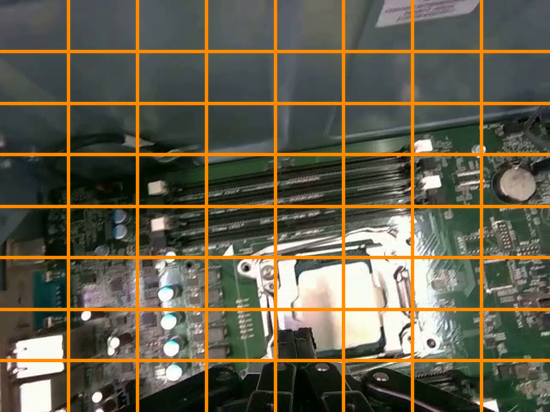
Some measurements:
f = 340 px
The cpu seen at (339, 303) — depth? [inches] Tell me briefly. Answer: The distance between the lens and the cpu seen at (339, 303) is 7.2 inches.
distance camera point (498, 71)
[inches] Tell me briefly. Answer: From the lens, point (498, 71) is about 5.7 inches away.
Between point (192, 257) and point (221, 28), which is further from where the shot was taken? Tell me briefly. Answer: Between point (221, 28) and point (192, 257), the more distant from the lens is point (192, 257).
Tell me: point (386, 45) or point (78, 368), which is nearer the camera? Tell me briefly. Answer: Of point (386, 45) and point (78, 368), the one in front from the camera's view is point (386, 45).
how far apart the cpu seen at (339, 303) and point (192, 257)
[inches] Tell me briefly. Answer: Measured point to point, the cpu seen at (339, 303) and point (192, 257) are 3.4 inches apart.
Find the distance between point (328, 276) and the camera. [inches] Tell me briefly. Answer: Point (328, 276) is at a depth of 7.3 inches.
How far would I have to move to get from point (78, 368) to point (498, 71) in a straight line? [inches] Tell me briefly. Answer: The straight-line distance between point (78, 368) and point (498, 71) is 9.9 inches.
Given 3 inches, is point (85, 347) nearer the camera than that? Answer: no
